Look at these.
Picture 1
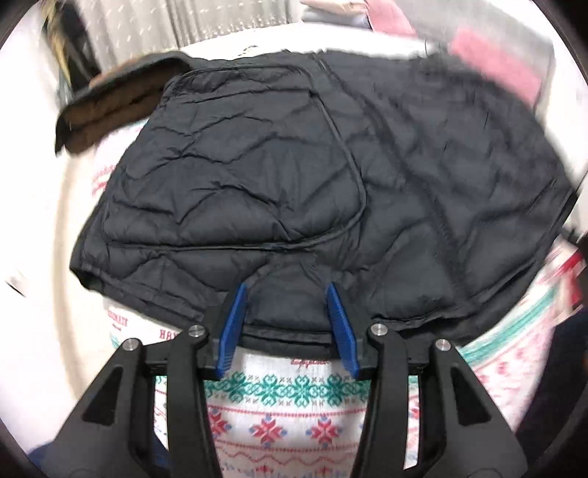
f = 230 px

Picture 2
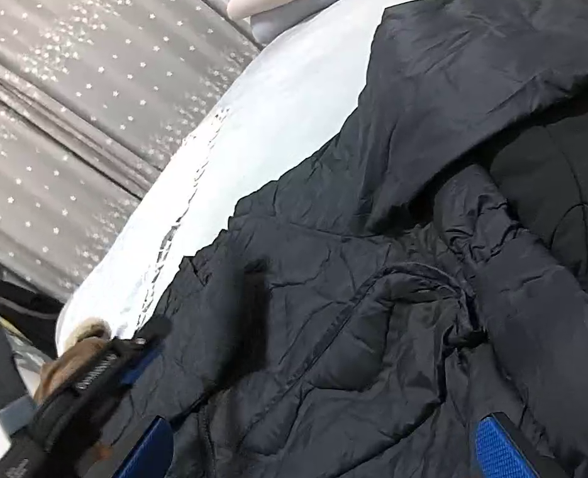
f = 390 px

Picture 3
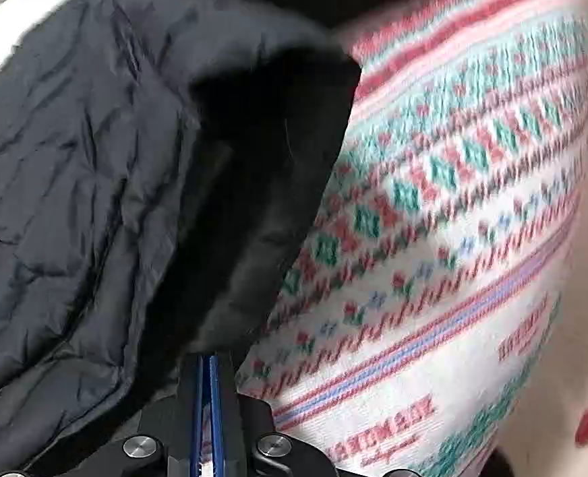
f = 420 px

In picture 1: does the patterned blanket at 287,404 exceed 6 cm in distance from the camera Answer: Yep
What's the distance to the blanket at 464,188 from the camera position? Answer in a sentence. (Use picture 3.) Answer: From the lens, the blanket at 464,188 is about 14.9 cm away.
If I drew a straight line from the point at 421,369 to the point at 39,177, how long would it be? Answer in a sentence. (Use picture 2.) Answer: In the real scene, the point at 421,369 and the point at 39,177 are separated by 277.5 cm, point to point.
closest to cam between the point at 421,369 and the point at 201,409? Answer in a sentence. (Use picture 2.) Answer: Comparing the point at 421,369 with the point at 201,409, the nearer to the camera is the point at 421,369.
